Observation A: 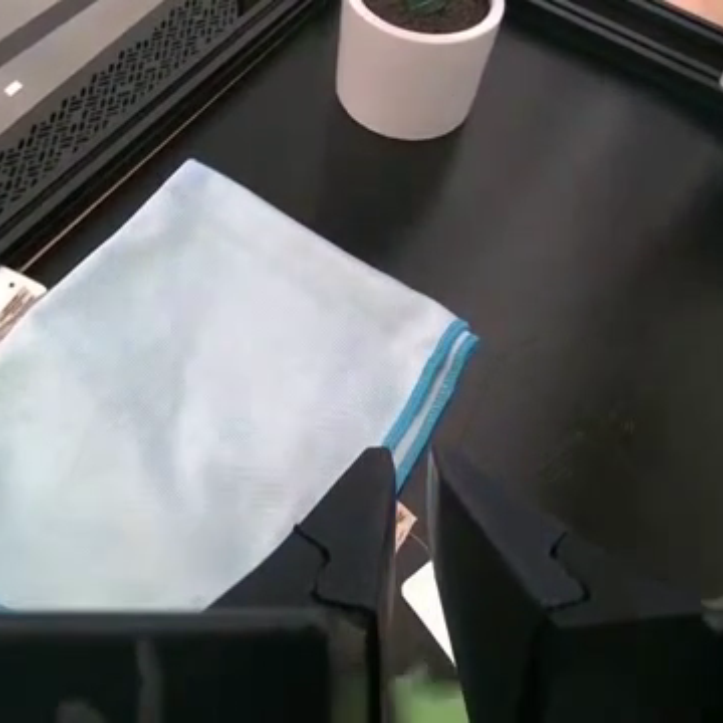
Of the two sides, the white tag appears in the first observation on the left.
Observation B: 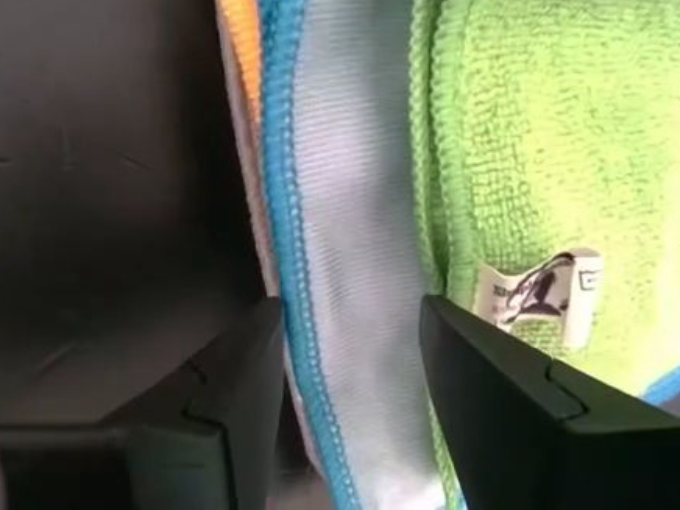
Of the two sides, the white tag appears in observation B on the right.
